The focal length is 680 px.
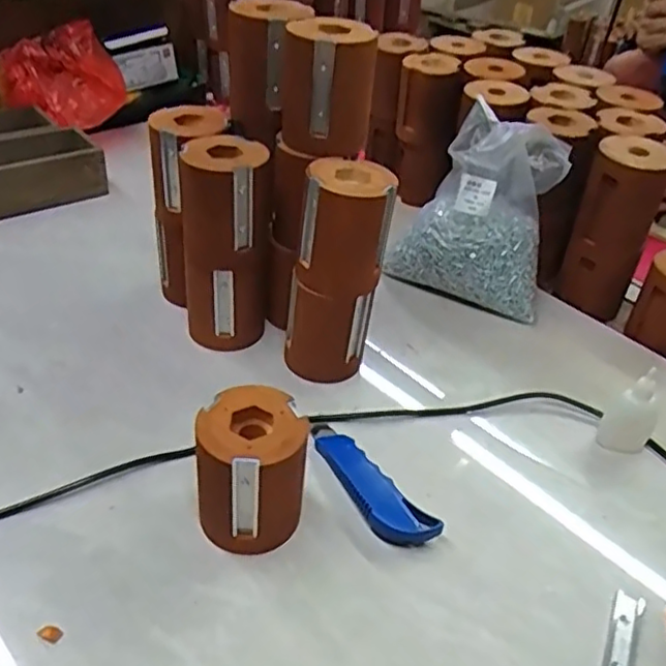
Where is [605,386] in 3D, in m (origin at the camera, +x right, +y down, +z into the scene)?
(0.295, 0.058, 0.735)

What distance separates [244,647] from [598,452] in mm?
369

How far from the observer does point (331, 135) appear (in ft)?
1.949

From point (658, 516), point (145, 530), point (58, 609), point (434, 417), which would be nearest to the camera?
point (58, 609)

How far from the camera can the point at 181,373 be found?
2.177 ft

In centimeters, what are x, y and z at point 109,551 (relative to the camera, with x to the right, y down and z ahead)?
(-16.7, 16.3, 50.6)

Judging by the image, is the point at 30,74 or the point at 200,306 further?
the point at 30,74

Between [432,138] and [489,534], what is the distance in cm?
57.8

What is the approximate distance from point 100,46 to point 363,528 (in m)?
0.844

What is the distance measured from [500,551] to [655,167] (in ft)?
1.374

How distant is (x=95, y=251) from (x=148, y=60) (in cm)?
43.8

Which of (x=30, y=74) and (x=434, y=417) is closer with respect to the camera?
(x=434, y=417)

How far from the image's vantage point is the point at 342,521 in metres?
0.534

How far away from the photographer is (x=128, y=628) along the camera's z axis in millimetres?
458

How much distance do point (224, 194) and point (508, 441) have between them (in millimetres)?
341

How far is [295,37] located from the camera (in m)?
0.572

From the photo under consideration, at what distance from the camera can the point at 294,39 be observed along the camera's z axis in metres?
0.574

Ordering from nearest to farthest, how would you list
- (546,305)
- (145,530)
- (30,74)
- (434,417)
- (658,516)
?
(145,530) → (658,516) → (434,417) → (546,305) → (30,74)

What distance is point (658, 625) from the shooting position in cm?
48.8

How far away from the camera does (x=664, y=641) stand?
0.478 metres

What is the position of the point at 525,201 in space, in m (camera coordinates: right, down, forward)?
(0.222, -0.152, 0.783)

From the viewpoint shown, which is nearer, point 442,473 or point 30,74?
point 442,473

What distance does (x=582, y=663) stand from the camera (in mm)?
460
